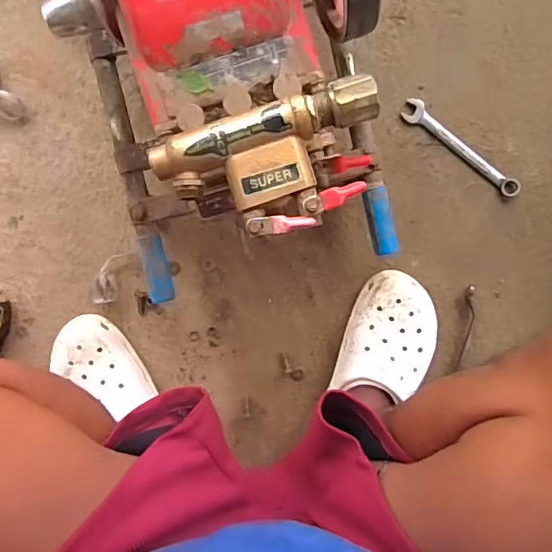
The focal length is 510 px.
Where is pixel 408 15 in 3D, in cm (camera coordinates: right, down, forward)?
(16.4, -32.5, 63.8)

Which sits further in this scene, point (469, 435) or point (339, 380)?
point (339, 380)

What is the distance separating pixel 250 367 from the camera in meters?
0.684

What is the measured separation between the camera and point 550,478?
22.7 centimetres

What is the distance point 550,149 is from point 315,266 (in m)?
0.338

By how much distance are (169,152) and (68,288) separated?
37.9 centimetres

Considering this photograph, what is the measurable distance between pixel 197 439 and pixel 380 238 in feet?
1.021

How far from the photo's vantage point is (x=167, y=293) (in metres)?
0.607

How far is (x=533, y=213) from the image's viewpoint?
660 mm

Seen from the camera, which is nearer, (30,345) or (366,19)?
(366,19)

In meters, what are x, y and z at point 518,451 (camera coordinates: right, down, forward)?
(0.118, 0.085, 0.249)

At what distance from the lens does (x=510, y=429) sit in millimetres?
262

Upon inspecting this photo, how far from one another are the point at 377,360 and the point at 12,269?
483 millimetres

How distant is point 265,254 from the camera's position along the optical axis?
660mm

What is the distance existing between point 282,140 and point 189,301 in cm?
36.0

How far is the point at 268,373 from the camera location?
0.681 m

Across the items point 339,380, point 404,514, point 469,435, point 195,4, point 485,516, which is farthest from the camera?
point 339,380

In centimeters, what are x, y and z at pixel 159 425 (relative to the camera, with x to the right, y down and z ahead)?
(-10.0, 12.8, 43.6)

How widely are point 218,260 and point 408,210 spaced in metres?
0.259

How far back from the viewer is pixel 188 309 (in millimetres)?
678

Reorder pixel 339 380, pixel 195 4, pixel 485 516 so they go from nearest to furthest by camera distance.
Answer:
1. pixel 485 516
2. pixel 195 4
3. pixel 339 380

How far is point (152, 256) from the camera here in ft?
1.947

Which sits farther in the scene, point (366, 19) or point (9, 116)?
point (9, 116)
